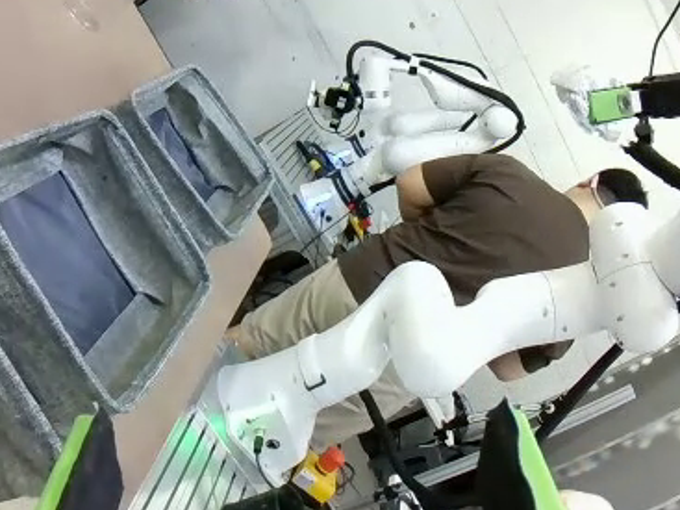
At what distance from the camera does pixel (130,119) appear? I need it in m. 0.739 m
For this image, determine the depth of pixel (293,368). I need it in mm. 1020 mm
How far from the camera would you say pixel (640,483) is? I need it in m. 3.054 m
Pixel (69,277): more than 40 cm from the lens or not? yes
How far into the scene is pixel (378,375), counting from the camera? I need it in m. 1.012 m
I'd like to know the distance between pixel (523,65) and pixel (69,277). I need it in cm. 329.5 cm
